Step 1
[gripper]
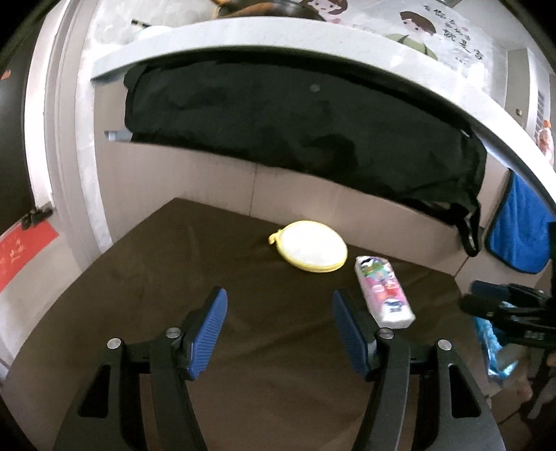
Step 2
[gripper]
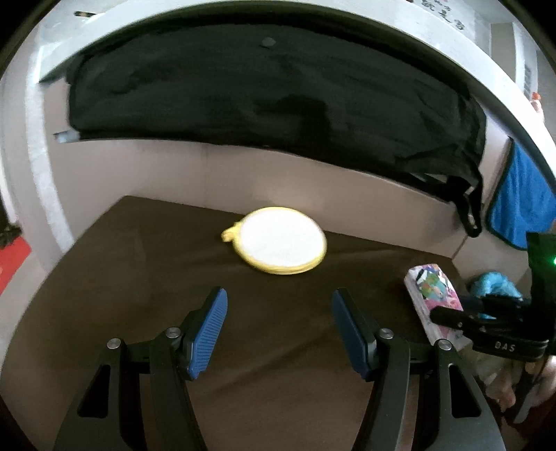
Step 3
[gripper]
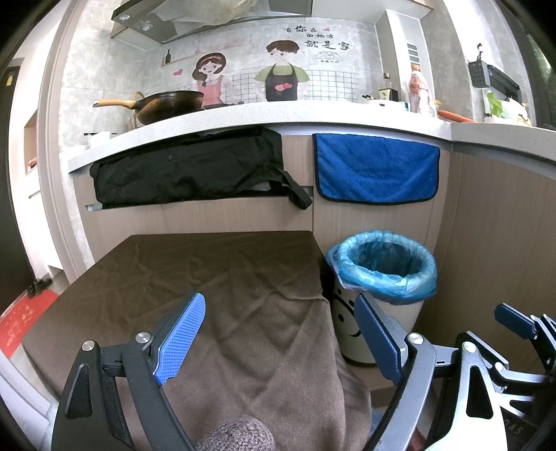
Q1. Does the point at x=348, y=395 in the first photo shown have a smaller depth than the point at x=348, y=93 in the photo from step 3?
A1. Yes

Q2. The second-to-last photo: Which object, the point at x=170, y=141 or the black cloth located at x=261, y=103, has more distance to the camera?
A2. point at x=170, y=141

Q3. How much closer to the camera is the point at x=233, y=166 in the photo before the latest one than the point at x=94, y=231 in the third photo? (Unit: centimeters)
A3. 37.3

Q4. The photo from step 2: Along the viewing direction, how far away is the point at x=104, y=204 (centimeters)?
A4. 32.3

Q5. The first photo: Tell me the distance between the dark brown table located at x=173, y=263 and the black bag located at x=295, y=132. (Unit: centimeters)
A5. 23.5

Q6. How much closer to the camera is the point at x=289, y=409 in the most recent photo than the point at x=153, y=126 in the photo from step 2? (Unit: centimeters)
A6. 5.7

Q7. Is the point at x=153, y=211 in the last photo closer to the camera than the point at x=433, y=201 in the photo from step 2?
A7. No

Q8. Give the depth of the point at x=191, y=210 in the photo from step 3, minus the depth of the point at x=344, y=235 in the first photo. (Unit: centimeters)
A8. 21.7

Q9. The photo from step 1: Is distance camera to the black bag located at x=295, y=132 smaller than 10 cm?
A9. No

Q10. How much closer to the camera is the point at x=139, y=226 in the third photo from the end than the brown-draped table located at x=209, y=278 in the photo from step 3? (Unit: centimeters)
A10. 9.4

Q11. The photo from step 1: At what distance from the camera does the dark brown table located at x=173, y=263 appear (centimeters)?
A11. 24.4

